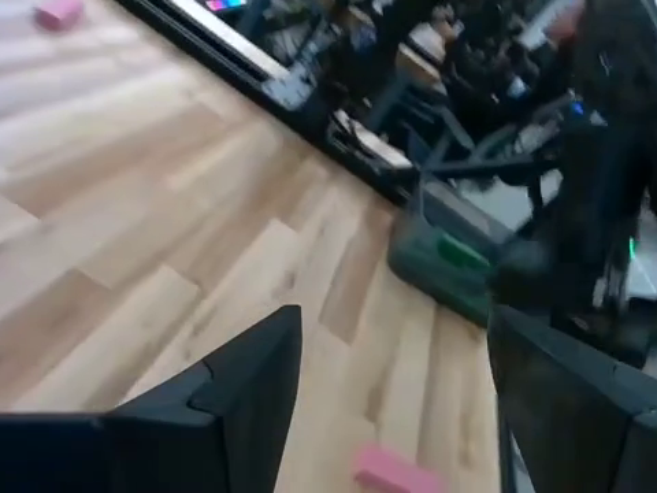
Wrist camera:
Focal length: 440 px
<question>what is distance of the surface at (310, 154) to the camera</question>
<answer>That's 25.2in.</answer>
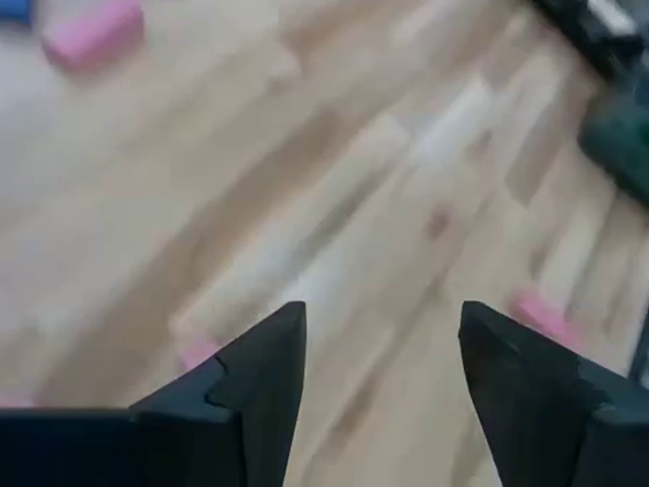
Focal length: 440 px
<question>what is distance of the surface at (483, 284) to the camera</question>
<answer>That's 15.7in.</answer>
